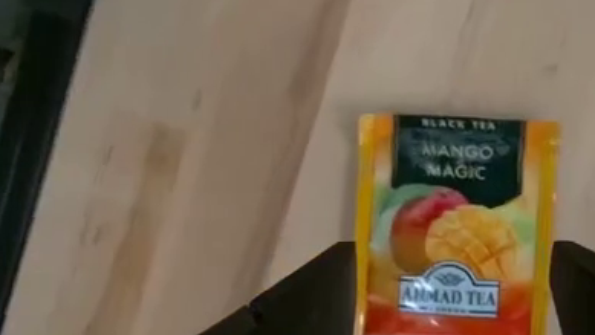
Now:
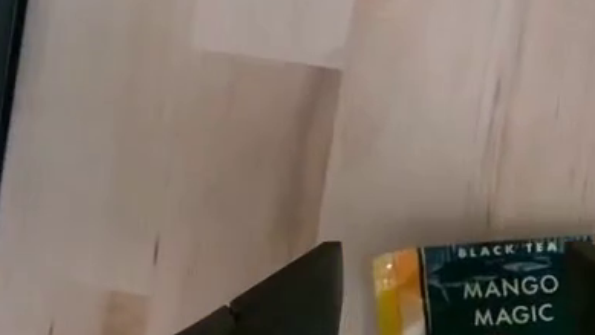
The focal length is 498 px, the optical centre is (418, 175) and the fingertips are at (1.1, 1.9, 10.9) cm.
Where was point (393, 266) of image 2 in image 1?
[374, 126]
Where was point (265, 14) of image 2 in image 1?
out of view
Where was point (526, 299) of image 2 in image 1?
[467, 161]
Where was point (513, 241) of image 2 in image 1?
[464, 118]
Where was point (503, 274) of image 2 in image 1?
[453, 141]
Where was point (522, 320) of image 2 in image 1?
[462, 175]
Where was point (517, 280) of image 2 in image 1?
[463, 147]
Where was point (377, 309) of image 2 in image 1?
[358, 155]
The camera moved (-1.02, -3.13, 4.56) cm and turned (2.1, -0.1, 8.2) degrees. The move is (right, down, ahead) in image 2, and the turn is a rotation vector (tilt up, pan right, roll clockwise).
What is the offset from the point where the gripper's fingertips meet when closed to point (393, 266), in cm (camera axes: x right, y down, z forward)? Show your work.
Match in image 1: (374, 126)
Lens distortion: small
Without the rotation = (374, 126) rotated by (-2.1, 0.1, -8.2) degrees = (370, 151)
Parallax in y = 151 − 266 = -115 px
Pixels from centre = 151 − 175 = -24 px
Depth = (focal length × move down − pixels from centre × move ahead) / parallax = (498 × (-3.13) − (-24) × 4.56) / (-115) = (-1558.74 − (-109.44)) / (-115) = -1449.3 / (-115) = 12.6 cm
Right of the camera = (x − centre x) × depth / focal length = (393 − 418) × 12.6 / 498 = -0.6 cm
Down from the camera = (y − centre y) × depth / focal length = (266 − 175) × 12.6 / 498 = 2.3 cm
From the fingertips = (right, down, depth) − fingertips = (-0.6, 2.3, 12.6) − (1.1, 1.9, 10.9) = (-1.7, 0.4, 1.7) cm
Would the fingertips close on that exact spot? maybe
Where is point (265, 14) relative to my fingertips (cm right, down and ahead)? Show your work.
Match in image 1: out of view, so can't triangulate
Depth by eye ≈ 13.8 cm
Right of the camera = (x − centre x) × depth / focal length = (265 − 418) × 13.8 / 498 = -4.2 cm
Down from the camera = (y − centre y) × depth / focal length = (14 − 175) × 13.8 / 498 = -4.5 cm
From the fingertips = (right, down, depth) − fingertips = (-4.2, -4.5, 13.8) − (1.1, 1.9, 10.9) = (-5.3, -6.4, 2.9) cm
Would the fingertips close on that exact spot? no
